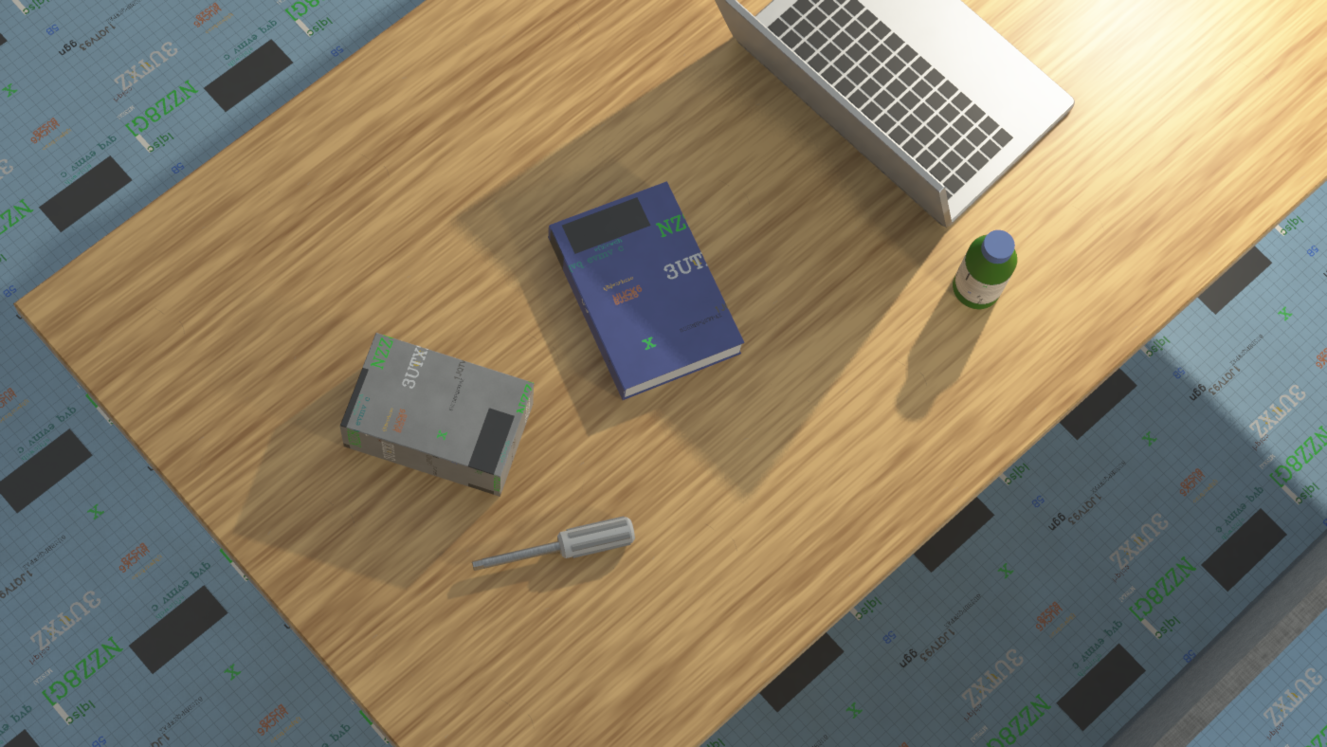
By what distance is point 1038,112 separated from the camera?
228.8cm

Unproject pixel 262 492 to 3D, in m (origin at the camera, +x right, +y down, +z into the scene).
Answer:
(-0.381, 0.113, 2.100)

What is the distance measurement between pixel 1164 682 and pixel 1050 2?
2.908ft

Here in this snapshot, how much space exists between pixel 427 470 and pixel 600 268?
262 millimetres

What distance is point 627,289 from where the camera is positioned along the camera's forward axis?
2.166 metres

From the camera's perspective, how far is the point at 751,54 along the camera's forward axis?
2298mm

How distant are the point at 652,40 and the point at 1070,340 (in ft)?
1.737

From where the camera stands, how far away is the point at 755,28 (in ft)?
6.902

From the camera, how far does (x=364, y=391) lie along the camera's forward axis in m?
2.075

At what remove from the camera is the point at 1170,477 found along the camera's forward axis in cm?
282.2

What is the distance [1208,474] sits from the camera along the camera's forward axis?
2827 millimetres

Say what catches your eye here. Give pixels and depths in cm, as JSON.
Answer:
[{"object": "screwdriver", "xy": [572, 542], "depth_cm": 207.7}, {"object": "bottle", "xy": [985, 270], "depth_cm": 214.4}]

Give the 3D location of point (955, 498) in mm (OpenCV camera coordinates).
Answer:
(284, 121, 2148)

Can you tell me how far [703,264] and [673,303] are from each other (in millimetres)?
53

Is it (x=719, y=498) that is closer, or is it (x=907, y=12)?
(x=719, y=498)

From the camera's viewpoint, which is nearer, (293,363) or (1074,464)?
(293,363)

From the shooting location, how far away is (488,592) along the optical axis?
6.830 ft

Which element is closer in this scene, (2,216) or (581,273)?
(581,273)
